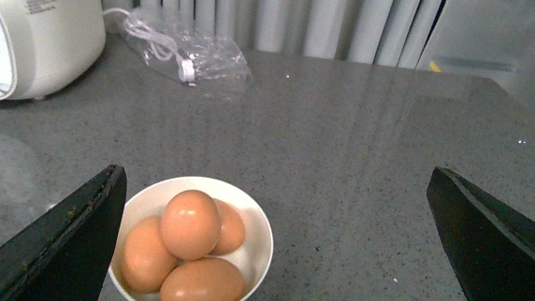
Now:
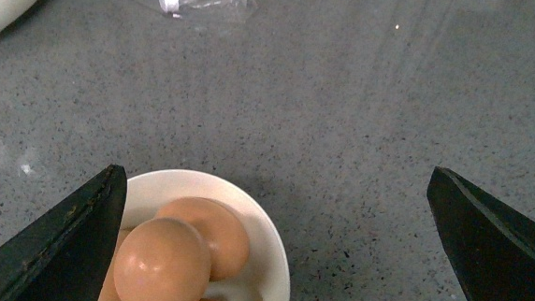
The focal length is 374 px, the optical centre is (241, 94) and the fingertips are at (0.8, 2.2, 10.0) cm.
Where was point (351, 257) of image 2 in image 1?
[320, 251]
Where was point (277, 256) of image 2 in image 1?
[265, 237]
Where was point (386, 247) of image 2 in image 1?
[346, 245]
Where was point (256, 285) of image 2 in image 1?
[249, 259]
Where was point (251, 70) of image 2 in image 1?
[248, 125]
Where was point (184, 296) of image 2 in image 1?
[204, 239]
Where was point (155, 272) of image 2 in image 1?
[189, 215]
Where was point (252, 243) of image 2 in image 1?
[247, 229]
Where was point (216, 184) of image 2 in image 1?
[223, 188]
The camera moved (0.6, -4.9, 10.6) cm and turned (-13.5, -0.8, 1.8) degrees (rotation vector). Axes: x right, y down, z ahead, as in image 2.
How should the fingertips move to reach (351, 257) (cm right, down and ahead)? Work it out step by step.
In image 1: (320, 251)
Lens distortion: small
Corrected for the turn = (320, 251) rotated by (13.5, 0.8, -1.8) degrees = (323, 153)
Shift in y = 153 - 257 = -104 px
Pixels from centre = 153 - 94 = 59 px
Depth = (focal length × move down - pixels from centre × move ahead) / shift = (374 × (-4.9) - 59 × 10.6) / (-104) = (-1832.6 - 625.4) / (-104) = -2458 / (-104) = 23.6 cm
Right of the camera ≈ 7.0 cm
Down from the camera ≈ 10.5 cm
From the fingertips = (right, down, depth) - fingertips = (7.0, 10.5, 23.6) - (0.8, 2.2, 10.0) = (6.2, 8.3, 13.6) cm
Between the fingers? no
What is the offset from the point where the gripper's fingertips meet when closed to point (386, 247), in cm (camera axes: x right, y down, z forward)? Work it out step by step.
In image 1: (346, 245)
Lens distortion: small
Corrected for the turn = (346, 245) rotated by (13.5, 0.8, -1.8) degrees = (348, 147)
Shift in y = 147 - 247 = -100 px
Pixels from centre = 147 - 94 = 53 px
Depth = (focal length × move down - pixels from centre × move ahead) / shift = (374 × (-4.9) - 53 × 10.6) / (-100) = (-1832.6 - 561.8) / (-100) = -2394.4 / (-100) = 23.9 cm
Right of the camera ≈ 9.4 cm
Down from the camera ≈ 9.9 cm
From the fingertips = (right, down, depth) - fingertips = (9.4, 9.9, 23.9) - (0.8, 2.2, 10.0) = (8.6, 7.7, 13.9) cm
Between the fingers? no
